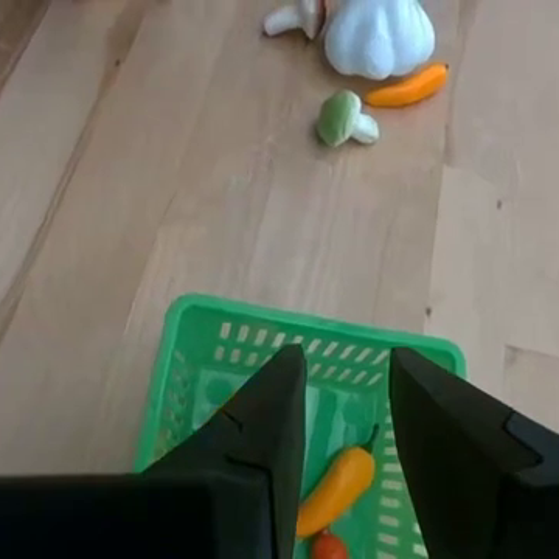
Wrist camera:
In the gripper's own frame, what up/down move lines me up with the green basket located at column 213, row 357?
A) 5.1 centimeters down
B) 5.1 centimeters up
A
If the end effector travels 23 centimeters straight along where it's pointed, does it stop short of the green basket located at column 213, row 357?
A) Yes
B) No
B
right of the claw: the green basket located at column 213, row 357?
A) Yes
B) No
B
